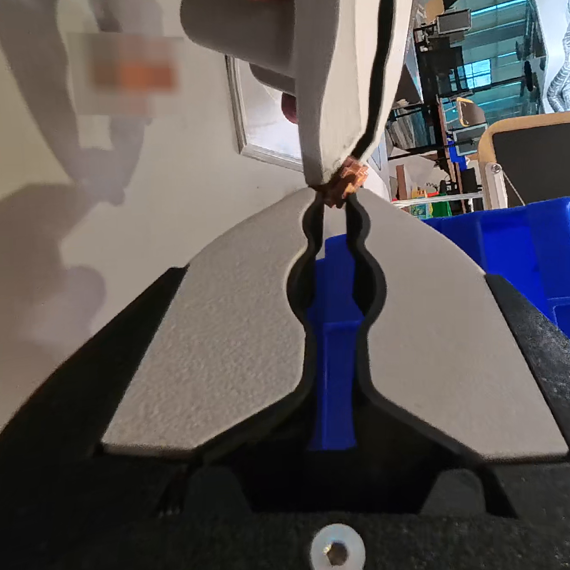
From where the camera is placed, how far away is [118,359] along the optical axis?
0.081 m

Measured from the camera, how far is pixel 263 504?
213 millimetres

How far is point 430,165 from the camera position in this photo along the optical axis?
14.433 ft

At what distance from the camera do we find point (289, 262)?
9.8 cm

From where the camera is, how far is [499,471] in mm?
63

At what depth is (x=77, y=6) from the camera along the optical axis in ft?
0.565

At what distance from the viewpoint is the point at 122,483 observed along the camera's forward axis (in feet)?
0.217

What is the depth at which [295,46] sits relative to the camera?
4.61 inches

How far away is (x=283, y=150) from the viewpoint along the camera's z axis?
0.337 metres
